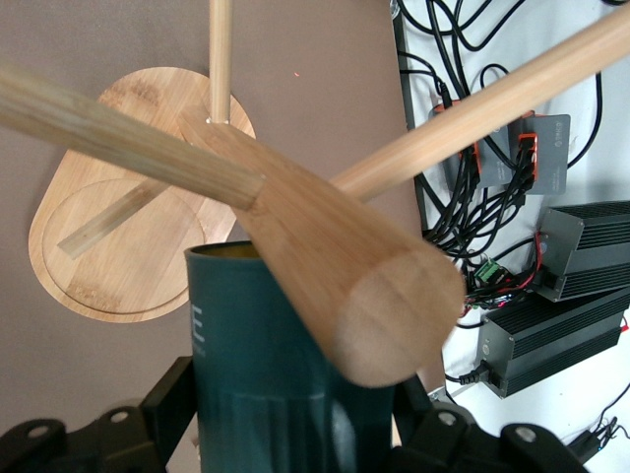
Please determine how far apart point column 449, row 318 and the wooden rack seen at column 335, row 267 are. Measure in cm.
2.0 cm

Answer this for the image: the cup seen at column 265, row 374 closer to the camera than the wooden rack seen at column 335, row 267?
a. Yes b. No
b

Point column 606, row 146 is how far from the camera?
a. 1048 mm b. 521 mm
b

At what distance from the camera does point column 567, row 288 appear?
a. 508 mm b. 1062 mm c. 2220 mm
a

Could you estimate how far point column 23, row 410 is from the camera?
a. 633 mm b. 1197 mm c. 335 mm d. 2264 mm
c

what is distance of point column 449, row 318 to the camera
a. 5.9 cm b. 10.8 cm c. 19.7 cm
a

